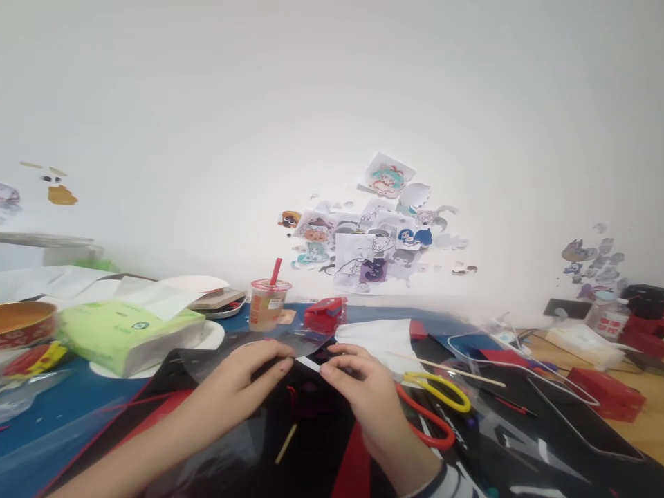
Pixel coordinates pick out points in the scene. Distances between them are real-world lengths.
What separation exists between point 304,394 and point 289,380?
0.026 metres

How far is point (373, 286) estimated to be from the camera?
70.4 cm

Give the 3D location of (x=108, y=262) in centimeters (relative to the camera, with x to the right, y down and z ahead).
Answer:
(-60.2, 4.8, 68.4)

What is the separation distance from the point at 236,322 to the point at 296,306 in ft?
0.520

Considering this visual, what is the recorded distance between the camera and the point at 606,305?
716 millimetres

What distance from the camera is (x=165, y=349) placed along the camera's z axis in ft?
1.285

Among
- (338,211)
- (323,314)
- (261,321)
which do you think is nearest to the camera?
(261,321)

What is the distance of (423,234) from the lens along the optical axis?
0.645 metres

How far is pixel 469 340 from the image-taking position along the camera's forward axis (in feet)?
1.741

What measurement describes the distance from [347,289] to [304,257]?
192 millimetres

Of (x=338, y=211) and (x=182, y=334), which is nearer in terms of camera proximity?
(x=182, y=334)

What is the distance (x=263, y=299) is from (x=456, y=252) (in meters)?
0.601

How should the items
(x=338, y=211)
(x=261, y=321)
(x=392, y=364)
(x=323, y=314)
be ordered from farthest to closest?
1. (x=338, y=211)
2. (x=323, y=314)
3. (x=261, y=321)
4. (x=392, y=364)

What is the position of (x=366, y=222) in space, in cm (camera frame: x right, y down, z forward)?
(10.6, -10.7, 65.2)

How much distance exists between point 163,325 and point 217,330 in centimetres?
12.1

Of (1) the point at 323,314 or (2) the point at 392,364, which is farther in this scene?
(1) the point at 323,314

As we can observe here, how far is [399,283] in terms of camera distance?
70.8 centimetres

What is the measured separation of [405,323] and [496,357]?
0.789 feet

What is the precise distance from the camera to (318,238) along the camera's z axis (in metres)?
0.665

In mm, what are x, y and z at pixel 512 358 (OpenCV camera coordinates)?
(421, 338, 467)

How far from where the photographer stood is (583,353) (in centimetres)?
57.1

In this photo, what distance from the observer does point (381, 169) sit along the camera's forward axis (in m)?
0.610
